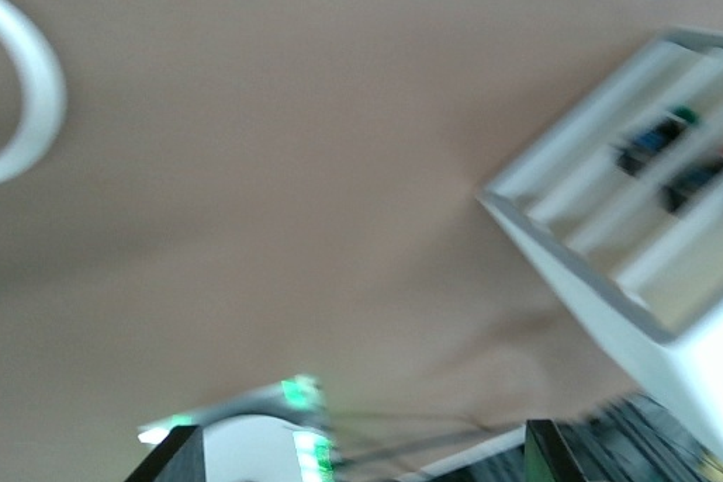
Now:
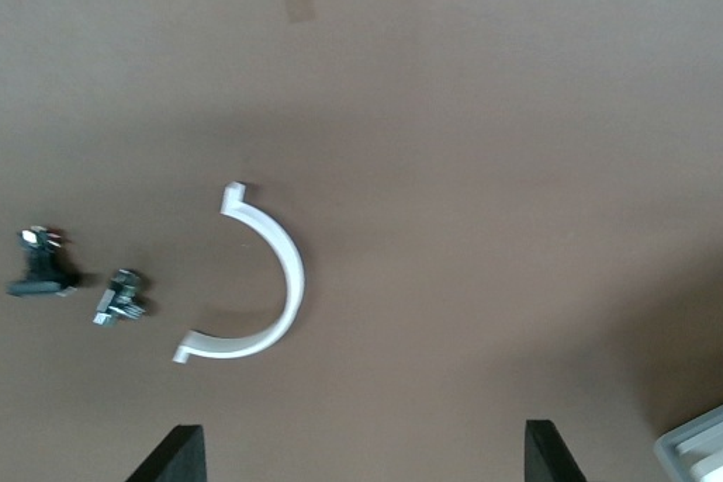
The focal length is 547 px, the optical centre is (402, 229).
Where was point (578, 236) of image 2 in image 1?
out of view
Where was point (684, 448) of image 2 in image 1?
[508, 194]
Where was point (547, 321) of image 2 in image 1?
[352, 80]
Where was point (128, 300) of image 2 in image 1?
out of view
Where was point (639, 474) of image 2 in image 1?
[468, 230]
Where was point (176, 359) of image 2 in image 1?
out of view
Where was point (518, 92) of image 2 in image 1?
out of view
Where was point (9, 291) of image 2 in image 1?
out of view
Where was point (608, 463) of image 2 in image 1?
[439, 225]
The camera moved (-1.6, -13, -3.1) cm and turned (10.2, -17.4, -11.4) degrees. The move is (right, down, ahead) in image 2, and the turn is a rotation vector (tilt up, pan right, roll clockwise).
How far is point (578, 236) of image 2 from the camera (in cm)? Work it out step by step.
In image 1: out of view, so can't triangulate
Depth ≈ 51.0 cm
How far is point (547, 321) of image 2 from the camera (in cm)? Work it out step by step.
In image 1: (352, 80)
Lens distortion: small
Without the rotation = (352, 80) rotated by (-10.2, 17.4, 11.4) degrees = (539, 188)
Disparity in y = 188 - 321 = -133 px
Pixels from centre = 188 - 229 = -41 px
Depth = (focal length * move down - pixels from centre * move ahead) / disparity = (547 * (-13) - (-41) * (-3.1)) / (-133) = (-7111 - 127.1) / (-133) = -7238.1 / (-133) = 54.4 cm
